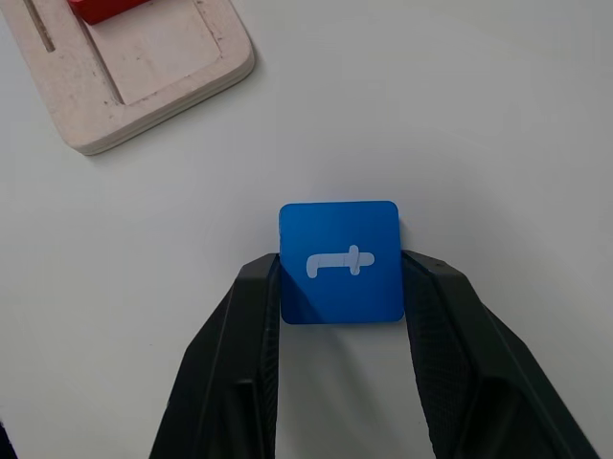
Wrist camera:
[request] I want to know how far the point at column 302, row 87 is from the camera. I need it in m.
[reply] Approx. 0.117 m.
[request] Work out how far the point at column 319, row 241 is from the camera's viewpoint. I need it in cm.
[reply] Approx. 9.5 cm.
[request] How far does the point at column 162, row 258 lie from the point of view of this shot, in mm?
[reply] Approx. 111 mm.
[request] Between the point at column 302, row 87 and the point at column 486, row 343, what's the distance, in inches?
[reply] Approx. 3.5 in.
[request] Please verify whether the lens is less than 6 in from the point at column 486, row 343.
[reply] Yes.
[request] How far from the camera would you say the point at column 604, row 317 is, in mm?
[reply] Approx. 109 mm.
